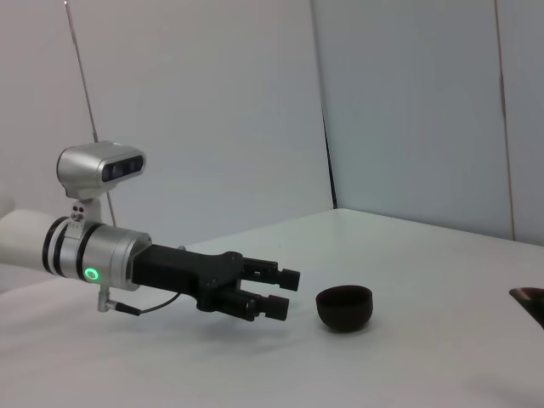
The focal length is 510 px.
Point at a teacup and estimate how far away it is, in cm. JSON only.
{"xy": [345, 305], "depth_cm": 47.8}
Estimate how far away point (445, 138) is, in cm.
70.9
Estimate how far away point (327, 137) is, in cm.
97.3
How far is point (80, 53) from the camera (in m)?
0.775
